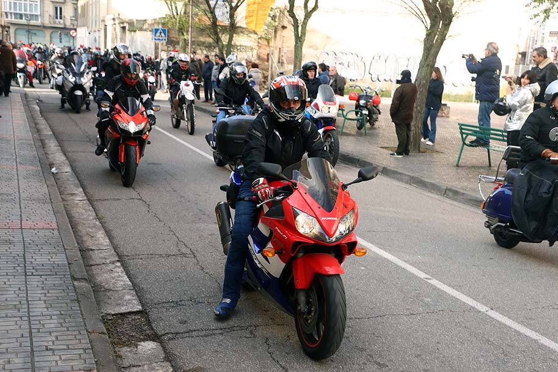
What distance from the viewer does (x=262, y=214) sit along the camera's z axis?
4.74m

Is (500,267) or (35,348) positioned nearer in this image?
(35,348)

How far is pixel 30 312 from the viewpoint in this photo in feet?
15.1

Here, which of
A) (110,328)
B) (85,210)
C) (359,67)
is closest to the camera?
(110,328)

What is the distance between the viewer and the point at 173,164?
12.1 meters

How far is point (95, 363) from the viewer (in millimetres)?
3899

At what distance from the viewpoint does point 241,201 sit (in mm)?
4971

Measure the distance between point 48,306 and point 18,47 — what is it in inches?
1335

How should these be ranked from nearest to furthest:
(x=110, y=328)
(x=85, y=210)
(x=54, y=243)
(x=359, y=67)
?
(x=110, y=328) → (x=54, y=243) → (x=85, y=210) → (x=359, y=67)

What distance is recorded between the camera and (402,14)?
1515 inches

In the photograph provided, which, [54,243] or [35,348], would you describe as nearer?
[35,348]

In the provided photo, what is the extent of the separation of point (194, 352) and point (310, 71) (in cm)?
1046

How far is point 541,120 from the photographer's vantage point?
6.81 metres

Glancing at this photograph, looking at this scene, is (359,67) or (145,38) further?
(145,38)

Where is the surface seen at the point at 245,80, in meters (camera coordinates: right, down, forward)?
(-0.62, -1.93, 12.43)

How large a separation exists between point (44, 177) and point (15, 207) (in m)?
2.00

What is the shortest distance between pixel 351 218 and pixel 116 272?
8.40 ft

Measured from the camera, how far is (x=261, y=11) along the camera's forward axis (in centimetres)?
4084

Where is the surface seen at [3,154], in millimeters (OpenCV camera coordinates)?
(-4510, -520, 11102)

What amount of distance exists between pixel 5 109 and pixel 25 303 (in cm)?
1558

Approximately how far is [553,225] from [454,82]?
111 feet

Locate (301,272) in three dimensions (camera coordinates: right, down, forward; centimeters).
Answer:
(14, 55, 428)

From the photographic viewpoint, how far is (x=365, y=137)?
18.0 meters
